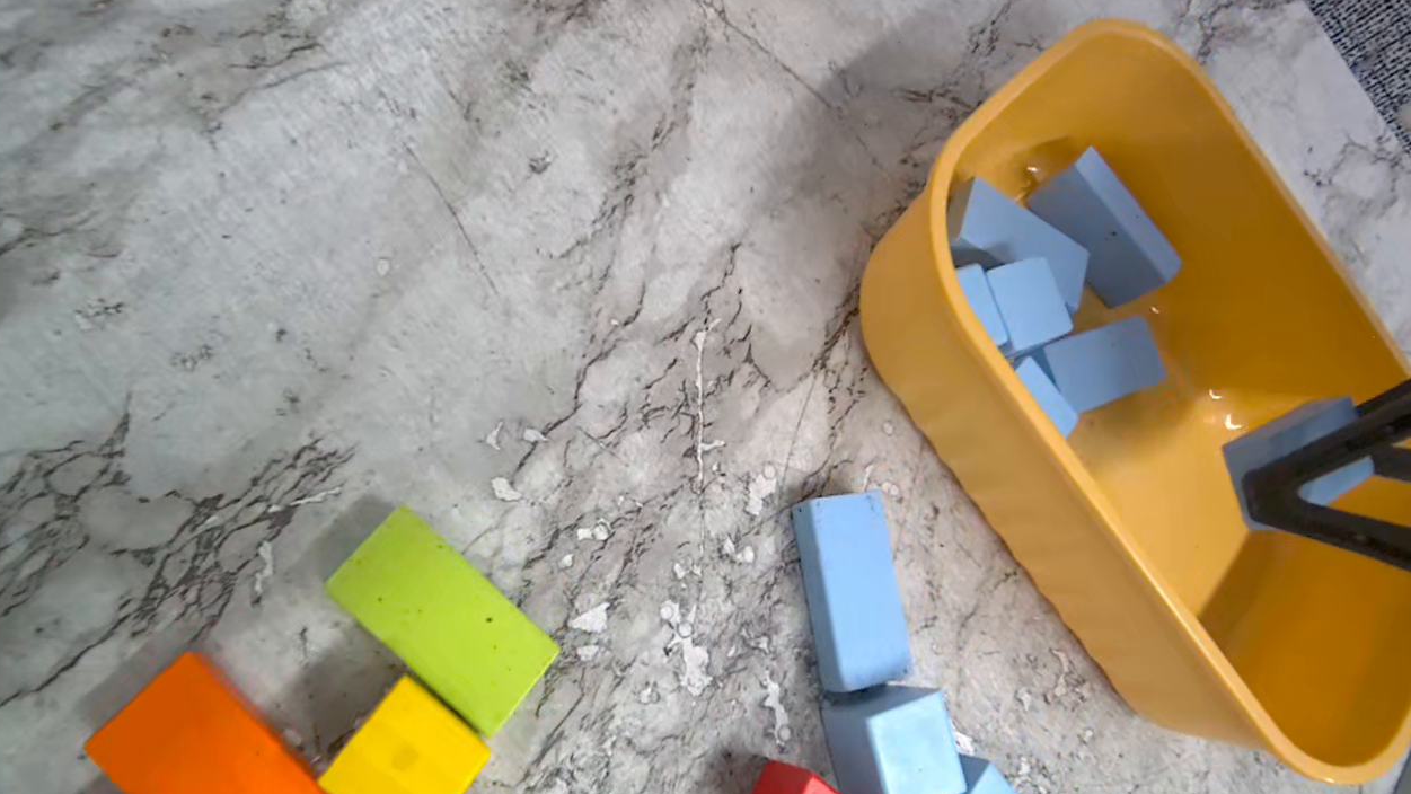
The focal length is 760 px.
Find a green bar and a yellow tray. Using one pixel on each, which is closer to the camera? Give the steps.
Green bar: pixel (408, 587), depth ≈ 20.1 cm
Yellow tray: pixel (1258, 638), depth ≈ 30.5 cm
Comparison: 20.1 < 30.5
Closer to the camera: green bar
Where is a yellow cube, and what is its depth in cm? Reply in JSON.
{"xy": [408, 766], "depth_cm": 18.1}
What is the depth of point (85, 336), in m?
0.20
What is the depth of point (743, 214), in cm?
27.4
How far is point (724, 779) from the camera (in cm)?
23.5
